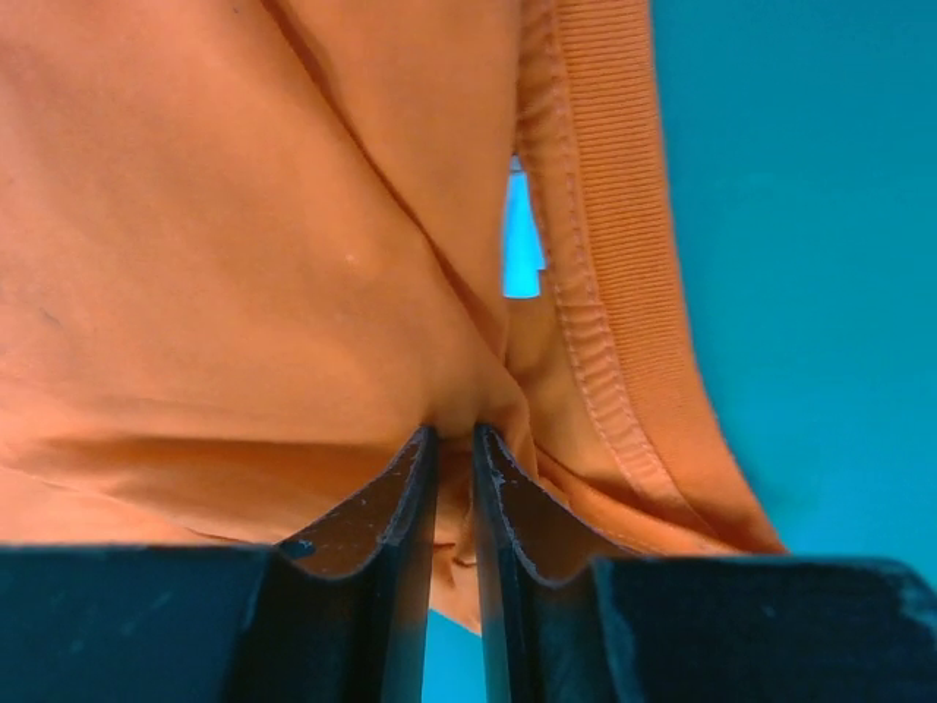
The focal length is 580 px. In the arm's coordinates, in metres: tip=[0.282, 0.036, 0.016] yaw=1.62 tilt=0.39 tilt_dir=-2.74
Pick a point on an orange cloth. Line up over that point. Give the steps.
Orange cloth: at (252, 189)
Where the gripper would land: (454, 434)
Error right in the picture ~ -0.043 m
Error up in the picture ~ 0.061 m
Picture right, in the arm's axes = (cos(yaw), sin(yaw)) = (cos(1.62), sin(1.62)) = (-0.049, 0.999)
Picture up, in the arm's axes = (-sin(yaw), cos(yaw)) = (-0.999, -0.049)
Move = error right * picture right + error up * picture up = -0.043 * (-0.049, 0.999) + 0.061 * (-0.999, -0.049) = (-0.059, -0.046) m
Goal = tip + move = (0.282, 0.036) + (-0.059, -0.046) = (0.223, -0.010) m
Distance to move = sqrt((-0.059)**2 + (-0.046)**2) = 0.075 m
Lined up to begin with (within 0.02 m)? 0.075 >= 0.02, so no
